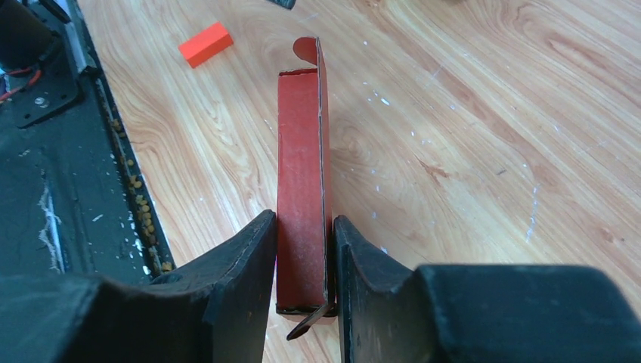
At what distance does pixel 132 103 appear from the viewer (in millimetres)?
323

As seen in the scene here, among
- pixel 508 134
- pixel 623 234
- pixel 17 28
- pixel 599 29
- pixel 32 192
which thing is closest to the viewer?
pixel 623 234

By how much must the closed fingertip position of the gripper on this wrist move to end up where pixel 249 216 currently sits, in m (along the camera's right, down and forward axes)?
(-0.046, 0.011, 0.103)

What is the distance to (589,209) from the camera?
8.41 inches

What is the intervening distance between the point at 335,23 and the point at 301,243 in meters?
0.260

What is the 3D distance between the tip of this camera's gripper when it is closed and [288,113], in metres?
0.054

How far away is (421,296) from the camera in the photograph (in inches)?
1.31

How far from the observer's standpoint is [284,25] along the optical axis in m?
0.331

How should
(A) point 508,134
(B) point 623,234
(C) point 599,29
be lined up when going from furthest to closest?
(C) point 599,29 > (A) point 508,134 > (B) point 623,234

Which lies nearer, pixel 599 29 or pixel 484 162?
pixel 484 162

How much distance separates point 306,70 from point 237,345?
5.35 inches

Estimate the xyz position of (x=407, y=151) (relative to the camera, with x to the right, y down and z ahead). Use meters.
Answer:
(0.070, -0.022, 0.253)

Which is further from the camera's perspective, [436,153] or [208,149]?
[208,149]

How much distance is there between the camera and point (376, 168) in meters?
0.251

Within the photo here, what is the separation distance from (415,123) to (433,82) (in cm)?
4.4

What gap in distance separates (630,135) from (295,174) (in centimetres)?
24.8

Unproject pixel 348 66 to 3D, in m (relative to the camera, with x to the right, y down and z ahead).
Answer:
(0.028, -0.103, 0.296)

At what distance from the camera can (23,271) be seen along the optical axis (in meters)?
0.261

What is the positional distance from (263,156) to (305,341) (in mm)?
144

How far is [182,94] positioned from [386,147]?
204 millimetres

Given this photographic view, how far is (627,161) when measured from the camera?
0.728 ft

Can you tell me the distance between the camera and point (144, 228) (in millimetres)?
266

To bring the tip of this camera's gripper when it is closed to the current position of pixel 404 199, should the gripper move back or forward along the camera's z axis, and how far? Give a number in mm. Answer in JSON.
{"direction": "forward", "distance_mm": 88}

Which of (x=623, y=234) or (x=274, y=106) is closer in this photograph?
(x=623, y=234)

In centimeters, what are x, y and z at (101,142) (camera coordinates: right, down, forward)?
(-20.7, -3.6, 30.8)

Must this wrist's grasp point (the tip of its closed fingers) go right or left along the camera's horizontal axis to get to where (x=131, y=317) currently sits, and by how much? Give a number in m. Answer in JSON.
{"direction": "left", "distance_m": 0.019}

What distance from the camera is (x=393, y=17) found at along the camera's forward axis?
311mm
